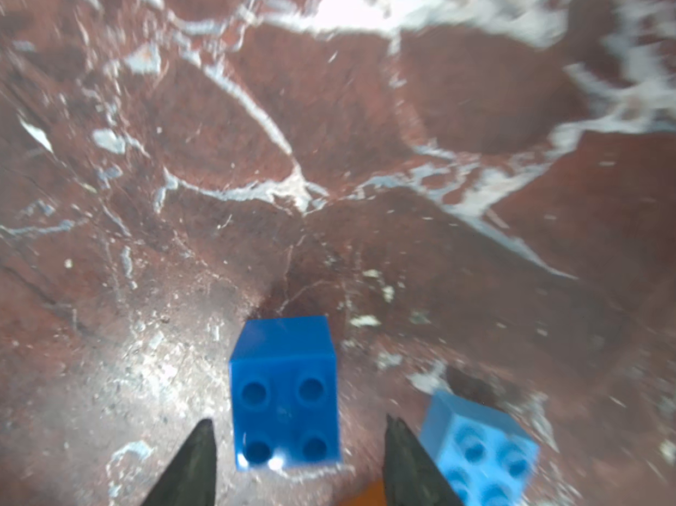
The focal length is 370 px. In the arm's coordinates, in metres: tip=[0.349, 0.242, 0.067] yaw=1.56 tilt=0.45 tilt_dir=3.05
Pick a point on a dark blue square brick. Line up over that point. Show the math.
Dark blue square brick: at (282, 393)
Spot straight below the gripper: (299, 415)
Offset right in the picture: about -0.005 m
Offset up in the picture: about 0.006 m
Picture right, in the arm's axes = (cos(yaw), sin(yaw)) = (cos(1.56), sin(1.56)) = (0.011, 1.000)
Picture up, in the arm's axes = (-sin(yaw), cos(yaw)) = (-1.000, 0.011)
Move = offset right * picture right + offset up * picture up = -0.005 * (0.011, 1.000) + 0.006 * (-1.000, 0.011) = (-0.006, -0.005) m
Goal = tip + move = (0.349, 0.242) + (-0.006, -0.005) = (0.343, 0.237) m
Distance to move = sqrt((-0.006)^2 + (-0.005)^2) = 0.008 m
Already lined up (within 0.02 m)? 0.008 < 0.02, so yes
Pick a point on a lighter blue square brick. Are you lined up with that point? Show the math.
Lighter blue square brick: at (477, 455)
Spot straight below the gripper: (299, 415)
Offset right in the picture: about 0.064 m
Offset up in the picture: about -0.024 m
Picture right, in the arm's axes = (cos(yaw), sin(yaw)) = (cos(1.56), sin(1.56)) = (0.011, 1.000)
Picture up, in the arm's axes = (-sin(yaw), cos(yaw)) = (-1.000, 0.011)
Move = offset right * picture right + offset up * picture up = 0.064 * (0.011, 1.000) + (-0.024) * (-1.000, 0.011) = (0.025, 0.064) m
Goal = tip + move = (0.349, 0.242) + (0.025, 0.064) = (0.374, 0.306) m
Distance to move = sqrt(0.025^2 + 0.064^2) = 0.069 m
Lined up (within 0.02 m)? 0.069 >= 0.02, so no
